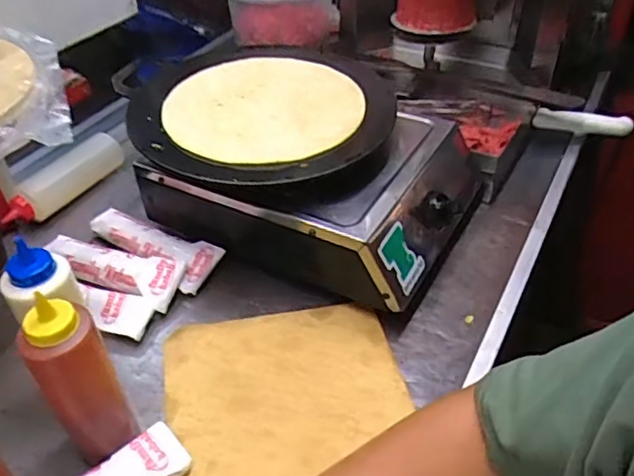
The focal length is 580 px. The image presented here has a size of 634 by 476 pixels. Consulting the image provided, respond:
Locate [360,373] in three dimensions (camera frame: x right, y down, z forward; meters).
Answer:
(0.046, 0.145, 0.628)

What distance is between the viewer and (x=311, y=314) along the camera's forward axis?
69.2 centimetres

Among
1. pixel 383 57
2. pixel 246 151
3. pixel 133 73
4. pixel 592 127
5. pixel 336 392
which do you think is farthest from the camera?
pixel 383 57

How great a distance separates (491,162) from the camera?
0.826m

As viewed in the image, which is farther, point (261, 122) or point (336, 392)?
point (261, 122)

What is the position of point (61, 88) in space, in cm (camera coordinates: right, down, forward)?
(-22.3, -13.0, 49.9)

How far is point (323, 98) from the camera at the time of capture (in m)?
0.765

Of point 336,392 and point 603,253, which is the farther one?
point 603,253

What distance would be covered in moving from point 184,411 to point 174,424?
0.016m

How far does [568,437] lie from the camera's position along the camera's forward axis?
1.147ft

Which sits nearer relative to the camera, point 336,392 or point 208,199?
point 336,392

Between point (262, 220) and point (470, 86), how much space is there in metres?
0.477

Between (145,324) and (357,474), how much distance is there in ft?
1.123

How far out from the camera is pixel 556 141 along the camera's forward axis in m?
0.986

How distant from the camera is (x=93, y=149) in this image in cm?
91.4

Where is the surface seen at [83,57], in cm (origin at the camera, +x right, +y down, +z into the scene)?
(-36.3, -28.0, 89.3)

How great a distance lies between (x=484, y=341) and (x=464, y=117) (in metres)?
0.423

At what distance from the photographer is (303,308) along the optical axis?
2.319ft

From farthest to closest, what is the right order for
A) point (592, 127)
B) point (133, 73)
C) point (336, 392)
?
1. point (592, 127)
2. point (133, 73)
3. point (336, 392)

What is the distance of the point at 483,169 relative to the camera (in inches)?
32.36

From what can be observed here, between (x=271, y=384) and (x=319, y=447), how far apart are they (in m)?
0.087

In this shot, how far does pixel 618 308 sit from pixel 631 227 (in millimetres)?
210

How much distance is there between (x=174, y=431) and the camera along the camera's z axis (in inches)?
22.81
